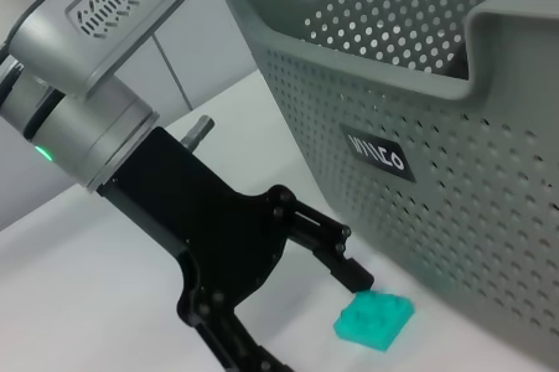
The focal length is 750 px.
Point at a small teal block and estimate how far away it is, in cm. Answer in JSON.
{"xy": [371, 323], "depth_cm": 40.0}
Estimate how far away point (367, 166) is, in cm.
37.9
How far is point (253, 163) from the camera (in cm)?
62.8
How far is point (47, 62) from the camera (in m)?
0.327
